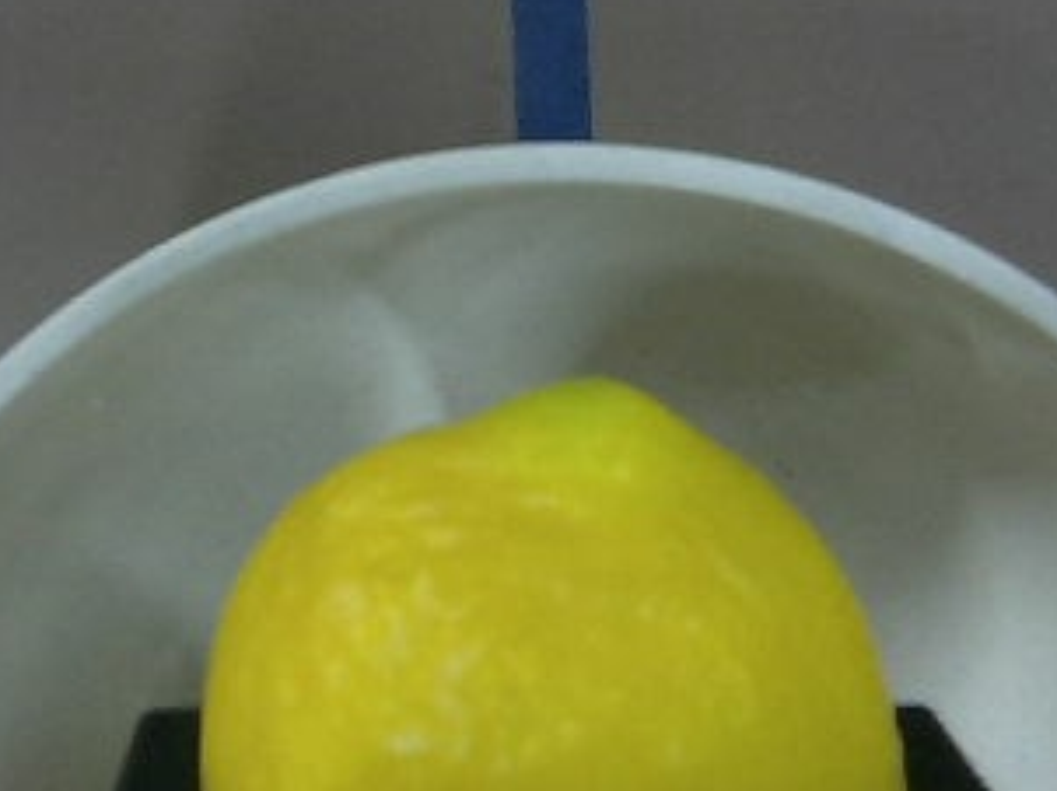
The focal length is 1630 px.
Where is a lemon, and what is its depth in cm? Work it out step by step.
Pixel: (547, 712)
Edge pixels: (201, 712), (894, 712)
Size in pixels = 894 - 201 = 693 px
Actual size ≈ 5.8 cm
Depth = focal length * actual size / size in pixels = 1630 * 5.8 / 693 = 13.6 cm
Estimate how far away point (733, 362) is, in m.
0.199
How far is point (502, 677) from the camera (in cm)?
12.6
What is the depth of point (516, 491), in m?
0.138
